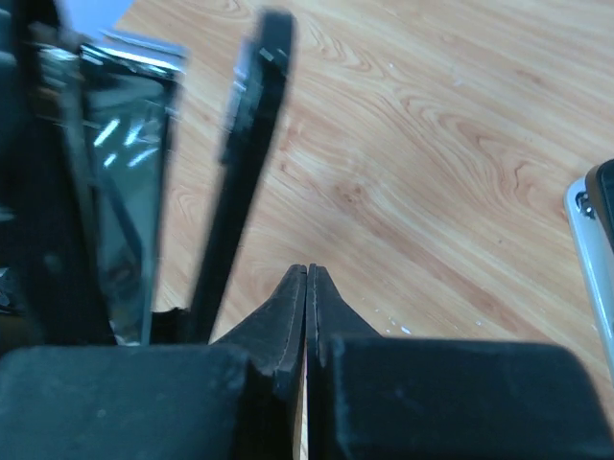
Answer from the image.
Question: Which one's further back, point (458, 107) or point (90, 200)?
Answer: point (458, 107)

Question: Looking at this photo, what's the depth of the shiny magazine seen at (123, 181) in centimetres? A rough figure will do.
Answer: 9

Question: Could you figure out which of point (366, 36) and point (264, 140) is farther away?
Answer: point (366, 36)

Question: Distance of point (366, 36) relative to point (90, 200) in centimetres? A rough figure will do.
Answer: 38

